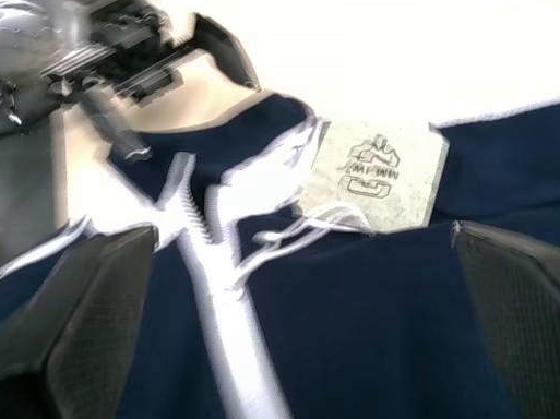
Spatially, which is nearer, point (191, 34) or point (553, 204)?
point (553, 204)

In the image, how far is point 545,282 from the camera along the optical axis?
2.74 inches

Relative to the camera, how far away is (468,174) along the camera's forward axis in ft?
0.71

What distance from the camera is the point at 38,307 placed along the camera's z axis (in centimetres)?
6.2

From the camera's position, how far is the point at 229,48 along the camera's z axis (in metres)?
0.29

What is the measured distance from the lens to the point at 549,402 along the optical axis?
2.73 inches

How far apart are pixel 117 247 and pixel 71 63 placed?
236mm

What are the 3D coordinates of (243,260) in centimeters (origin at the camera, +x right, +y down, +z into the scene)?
(-1.7, 2.4, 20.7)

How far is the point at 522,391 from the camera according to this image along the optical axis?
76mm

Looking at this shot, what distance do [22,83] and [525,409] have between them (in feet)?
1.03

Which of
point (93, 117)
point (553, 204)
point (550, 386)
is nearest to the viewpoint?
point (550, 386)

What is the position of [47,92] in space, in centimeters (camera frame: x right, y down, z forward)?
(-15.4, -7.8, 28.0)

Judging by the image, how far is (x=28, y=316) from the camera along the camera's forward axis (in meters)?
0.06

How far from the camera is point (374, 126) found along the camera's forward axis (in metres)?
0.24

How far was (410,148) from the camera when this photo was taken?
8.78 inches

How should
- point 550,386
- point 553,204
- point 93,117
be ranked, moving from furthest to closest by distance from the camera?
point 93,117 → point 553,204 → point 550,386

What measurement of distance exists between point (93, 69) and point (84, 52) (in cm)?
1.1

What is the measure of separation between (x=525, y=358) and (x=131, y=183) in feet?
0.84

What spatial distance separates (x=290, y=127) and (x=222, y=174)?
0.06 m

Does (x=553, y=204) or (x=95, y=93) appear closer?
(x=553, y=204)

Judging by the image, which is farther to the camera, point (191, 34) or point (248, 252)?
point (191, 34)

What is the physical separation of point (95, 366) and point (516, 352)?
0.07 m

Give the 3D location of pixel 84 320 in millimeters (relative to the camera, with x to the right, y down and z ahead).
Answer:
(-30, 17, 65)
